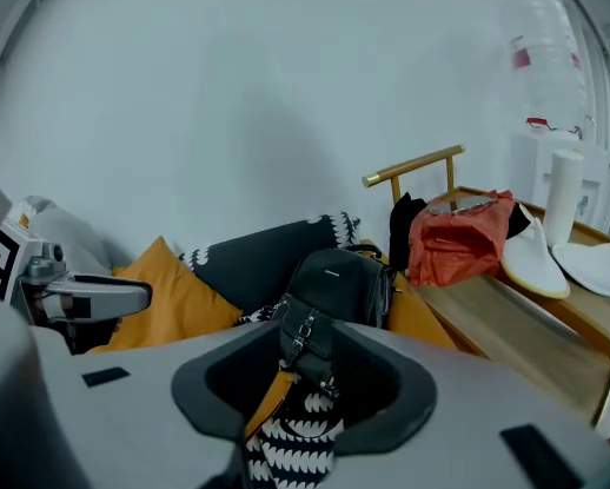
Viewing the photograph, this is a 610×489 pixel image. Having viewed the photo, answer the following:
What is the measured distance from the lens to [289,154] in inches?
18.04

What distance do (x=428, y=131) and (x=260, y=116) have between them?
1.664 ft

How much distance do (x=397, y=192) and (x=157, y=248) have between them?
2.323ft

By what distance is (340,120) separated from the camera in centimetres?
42.0

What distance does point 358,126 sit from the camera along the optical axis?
1.407ft

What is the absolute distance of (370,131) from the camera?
17.12 inches

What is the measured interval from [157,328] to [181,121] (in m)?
0.57

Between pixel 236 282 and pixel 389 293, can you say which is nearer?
pixel 389 293

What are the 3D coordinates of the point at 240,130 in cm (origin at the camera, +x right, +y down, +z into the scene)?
(-17.6, -31.2, 41.7)

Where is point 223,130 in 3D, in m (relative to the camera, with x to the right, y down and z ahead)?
(-0.228, -0.315, 0.413)

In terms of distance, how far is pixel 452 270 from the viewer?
23.6cm

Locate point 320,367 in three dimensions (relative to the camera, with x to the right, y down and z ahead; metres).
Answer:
(0.030, 0.233, 0.303)

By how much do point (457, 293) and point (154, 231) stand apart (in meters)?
0.99

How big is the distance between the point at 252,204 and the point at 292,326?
359 millimetres

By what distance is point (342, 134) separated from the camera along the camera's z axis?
17.28 inches

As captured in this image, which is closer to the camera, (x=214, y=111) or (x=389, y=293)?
(x=389, y=293)

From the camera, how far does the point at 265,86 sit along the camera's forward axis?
0.37 metres

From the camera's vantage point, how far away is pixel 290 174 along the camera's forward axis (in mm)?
484

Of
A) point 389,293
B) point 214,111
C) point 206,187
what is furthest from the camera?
point 206,187

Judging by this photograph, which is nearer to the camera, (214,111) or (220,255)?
(214,111)

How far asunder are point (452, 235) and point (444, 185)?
424 millimetres

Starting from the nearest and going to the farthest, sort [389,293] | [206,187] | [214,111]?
[389,293], [214,111], [206,187]

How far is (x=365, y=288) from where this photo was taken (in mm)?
338
